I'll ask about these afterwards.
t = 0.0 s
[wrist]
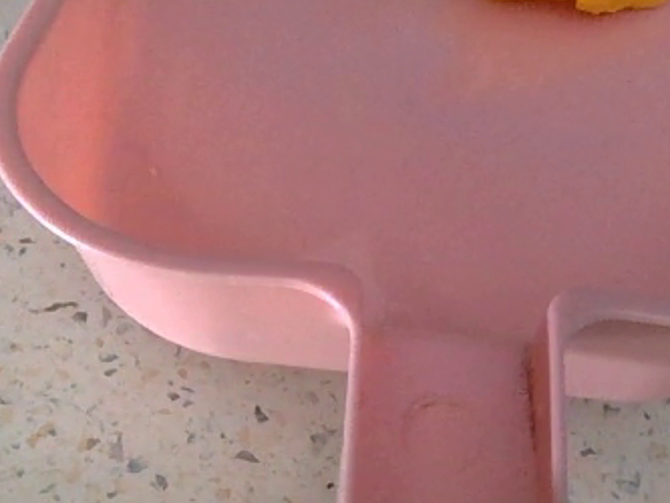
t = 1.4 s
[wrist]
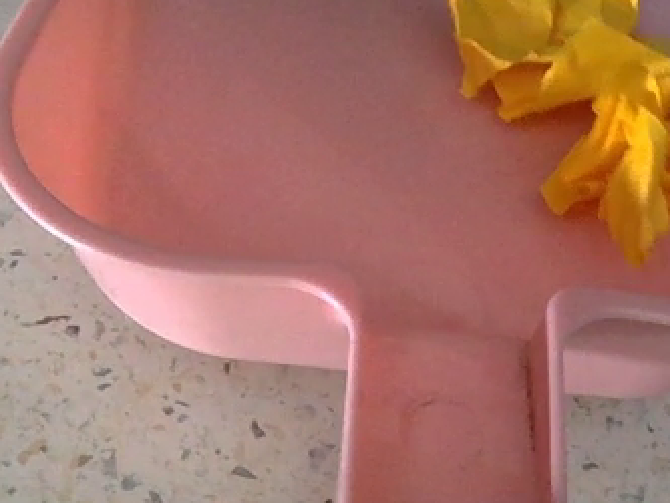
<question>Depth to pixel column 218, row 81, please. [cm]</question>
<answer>approximately 15.9 cm</answer>
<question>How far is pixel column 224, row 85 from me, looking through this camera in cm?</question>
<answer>approximately 15.9 cm</answer>
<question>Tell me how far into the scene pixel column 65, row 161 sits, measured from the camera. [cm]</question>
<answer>approximately 13.5 cm</answer>
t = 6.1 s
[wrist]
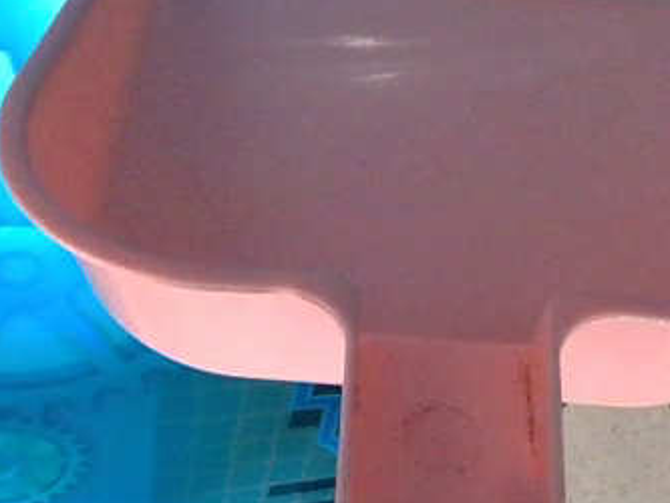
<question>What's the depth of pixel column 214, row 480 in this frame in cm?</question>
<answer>approximately 70.6 cm</answer>
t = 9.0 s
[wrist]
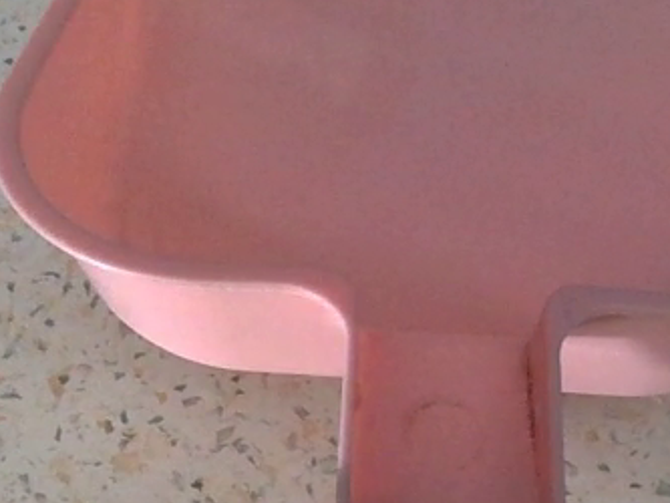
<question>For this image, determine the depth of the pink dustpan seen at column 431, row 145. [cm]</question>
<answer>approximately 15.6 cm</answer>
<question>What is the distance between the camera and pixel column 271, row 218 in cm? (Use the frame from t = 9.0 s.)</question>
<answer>approximately 14.9 cm</answer>
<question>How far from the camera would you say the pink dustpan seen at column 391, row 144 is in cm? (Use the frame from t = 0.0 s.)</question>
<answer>approximately 15.6 cm</answer>
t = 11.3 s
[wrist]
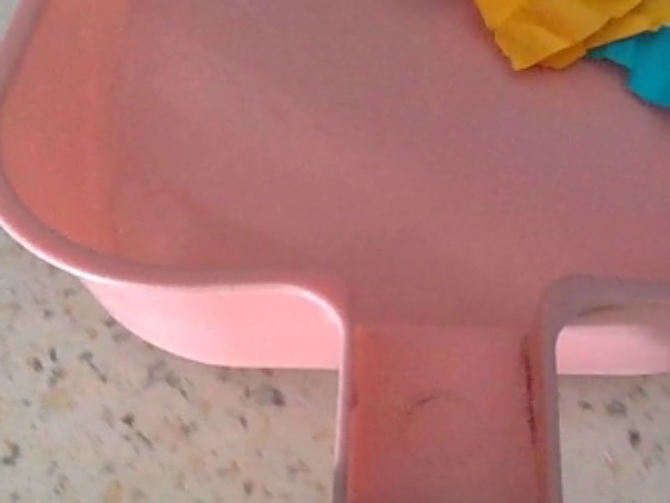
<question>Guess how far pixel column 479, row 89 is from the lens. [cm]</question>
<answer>approximately 15.3 cm</answer>
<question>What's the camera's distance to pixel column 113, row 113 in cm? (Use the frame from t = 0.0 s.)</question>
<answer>approximately 15.4 cm</answer>
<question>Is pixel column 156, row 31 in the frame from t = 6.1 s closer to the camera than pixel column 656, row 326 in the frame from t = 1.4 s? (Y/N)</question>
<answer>N</answer>
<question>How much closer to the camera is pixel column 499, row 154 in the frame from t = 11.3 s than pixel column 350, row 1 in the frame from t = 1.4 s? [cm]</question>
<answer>2.4 cm</answer>
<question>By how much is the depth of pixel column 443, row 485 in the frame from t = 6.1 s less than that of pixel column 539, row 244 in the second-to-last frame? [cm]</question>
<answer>5.8 cm</answer>
